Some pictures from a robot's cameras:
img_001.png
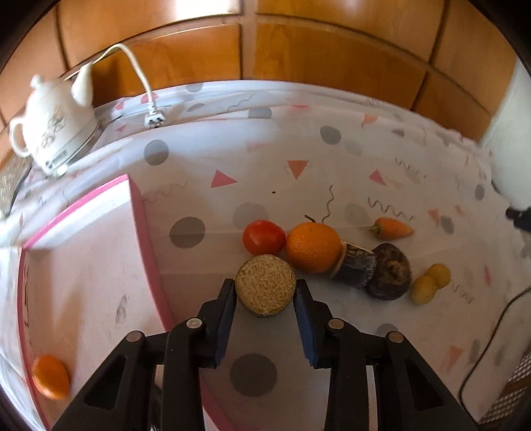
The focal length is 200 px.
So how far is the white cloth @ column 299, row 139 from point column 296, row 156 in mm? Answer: 32
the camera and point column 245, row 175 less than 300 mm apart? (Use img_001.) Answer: Yes
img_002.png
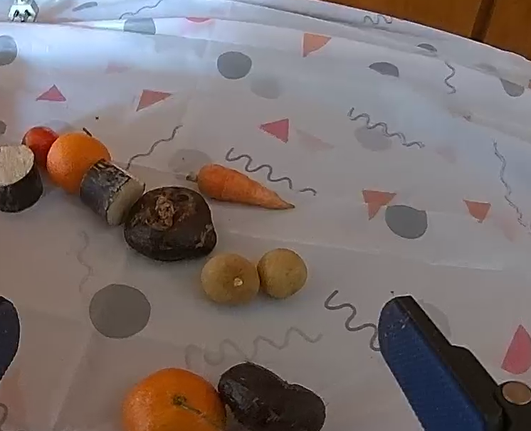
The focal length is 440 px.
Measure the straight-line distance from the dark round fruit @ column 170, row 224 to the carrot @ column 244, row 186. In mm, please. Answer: 61
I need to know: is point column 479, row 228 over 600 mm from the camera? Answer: No
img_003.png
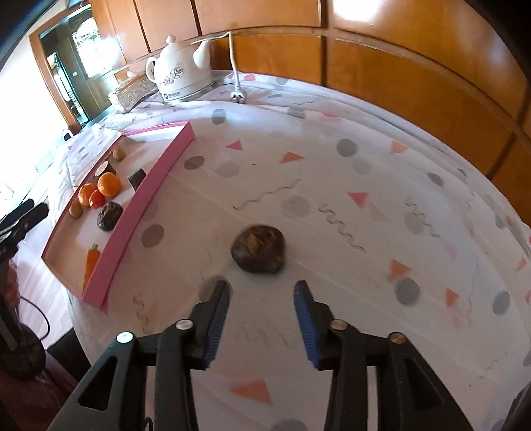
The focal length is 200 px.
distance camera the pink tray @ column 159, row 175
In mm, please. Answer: 246
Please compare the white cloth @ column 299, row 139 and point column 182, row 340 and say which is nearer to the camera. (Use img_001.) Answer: point column 182, row 340
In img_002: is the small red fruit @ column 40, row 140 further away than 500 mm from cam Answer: No
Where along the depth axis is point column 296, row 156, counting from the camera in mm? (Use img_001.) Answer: 222
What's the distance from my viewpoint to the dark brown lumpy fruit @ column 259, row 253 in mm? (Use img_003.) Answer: 169
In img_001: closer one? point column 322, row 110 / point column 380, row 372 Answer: point column 380, row 372
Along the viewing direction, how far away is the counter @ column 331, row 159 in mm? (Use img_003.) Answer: 252
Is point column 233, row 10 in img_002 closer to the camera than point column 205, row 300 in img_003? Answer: No
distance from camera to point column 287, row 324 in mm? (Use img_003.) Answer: 159
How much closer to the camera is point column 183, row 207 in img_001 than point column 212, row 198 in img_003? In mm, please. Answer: 60
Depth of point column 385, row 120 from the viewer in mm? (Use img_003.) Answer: 274
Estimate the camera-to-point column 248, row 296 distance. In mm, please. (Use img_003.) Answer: 174
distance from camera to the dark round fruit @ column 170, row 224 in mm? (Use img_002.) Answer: 223
